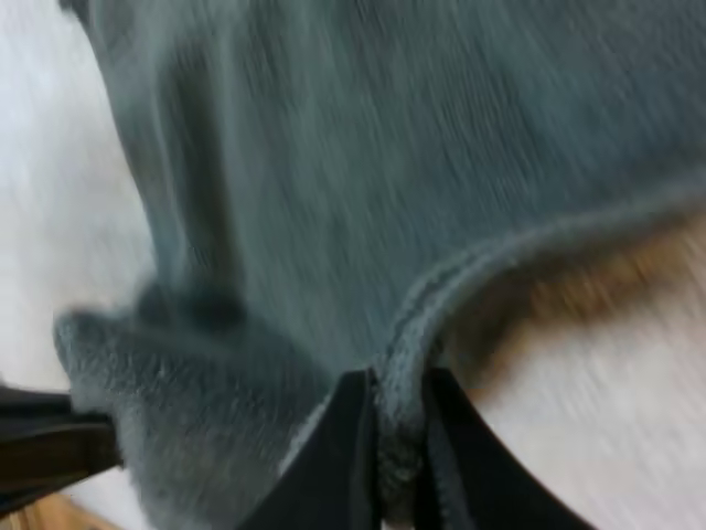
**From the camera, how far is the spot at pixel column 556, row 405? [inches]**
8 inches

**What's the range from the camera to the spot at pixel column 334, row 342? [inches]**
10 inches

**distance camera the spot at pixel column 215, row 179
[inches]**
12 inches

**How far does the camera sit from the spot at pixel column 270, row 42? [inches]**
10 inches

**Roughly how far is the spot at pixel column 610, row 266 from the spot at pixel column 270, row 42 in the actual scene? [inches]**
6 inches

